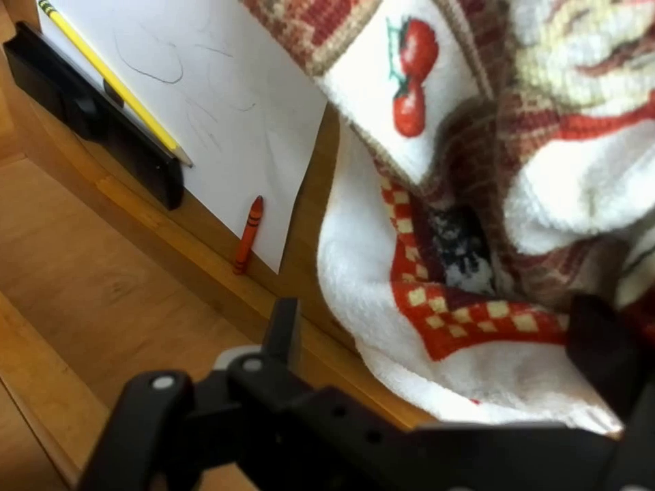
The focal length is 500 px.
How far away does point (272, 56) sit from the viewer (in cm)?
24.8

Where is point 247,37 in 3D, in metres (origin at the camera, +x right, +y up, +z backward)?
(-0.040, 0.105, -0.254)

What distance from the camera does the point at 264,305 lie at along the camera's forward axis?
0.354 m

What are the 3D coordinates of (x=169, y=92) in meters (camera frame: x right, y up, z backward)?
(-0.102, 0.099, -0.330)

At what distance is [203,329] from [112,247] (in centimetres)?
12.7

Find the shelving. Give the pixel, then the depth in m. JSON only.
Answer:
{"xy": [7, 341], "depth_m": 0.200}

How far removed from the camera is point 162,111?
0.348m

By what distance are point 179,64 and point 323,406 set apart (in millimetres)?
271

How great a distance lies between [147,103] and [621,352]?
0.332 m

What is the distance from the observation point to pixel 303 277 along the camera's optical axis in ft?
1.092

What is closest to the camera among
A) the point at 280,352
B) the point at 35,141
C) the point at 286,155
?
the point at 280,352

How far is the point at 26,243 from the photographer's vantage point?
0.448 m

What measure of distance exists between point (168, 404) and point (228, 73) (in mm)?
221

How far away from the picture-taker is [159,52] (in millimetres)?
315

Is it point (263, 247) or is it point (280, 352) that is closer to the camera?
point (280, 352)

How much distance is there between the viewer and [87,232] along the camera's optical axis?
18.07 inches

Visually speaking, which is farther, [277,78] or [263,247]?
[263,247]

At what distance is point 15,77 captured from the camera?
1.393 ft
